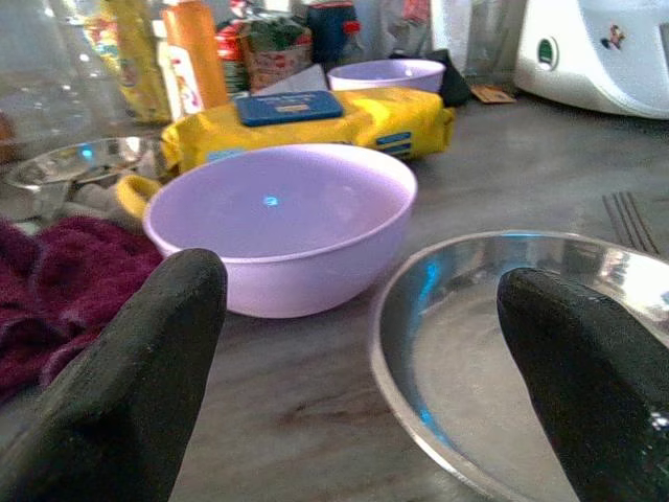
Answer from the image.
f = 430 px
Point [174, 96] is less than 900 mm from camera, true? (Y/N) Y
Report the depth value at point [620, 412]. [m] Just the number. 0.061
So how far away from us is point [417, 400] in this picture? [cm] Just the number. 16.8
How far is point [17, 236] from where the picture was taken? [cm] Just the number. 22.5
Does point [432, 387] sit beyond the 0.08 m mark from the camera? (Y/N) Y
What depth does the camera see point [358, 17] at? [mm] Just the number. 570
